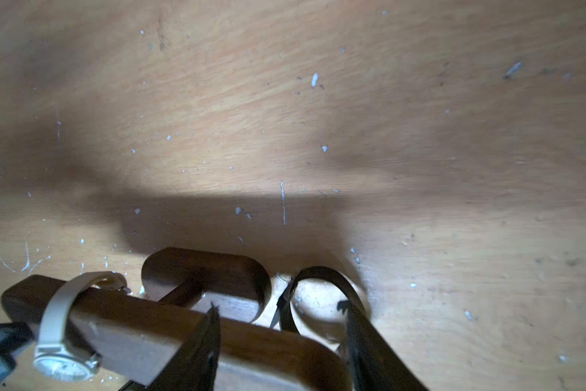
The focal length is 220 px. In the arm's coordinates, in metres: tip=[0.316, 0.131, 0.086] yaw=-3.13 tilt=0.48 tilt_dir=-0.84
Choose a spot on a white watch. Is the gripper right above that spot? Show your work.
White watch: pixel (66, 363)
Spot straight below the gripper: (311, 253)
Gap right in the picture ~ -0.128 m
Gap up in the picture ~ -0.047 m
Picture right, in the arm's axes = (cos(yaw), sin(yaw)) = (cos(-3.13), sin(-3.13)) = (-1.000, -0.012)
Picture up, in the arm's axes = (-sin(yaw), cos(yaw)) = (0.012, -1.000)
Move = gap right * picture right + gap up * picture up = -0.128 * (-1.000, -0.012) + (-0.047) * (0.012, -1.000) = (0.127, 0.049) m
Goal = tip + move = (0.316, 0.131) + (0.127, 0.049) = (0.443, 0.180) m
Length of the move = sqrt(0.127**2 + 0.049**2) = 0.136 m
Lined up (within 0.02 m)? 0.136 >= 0.02, so no
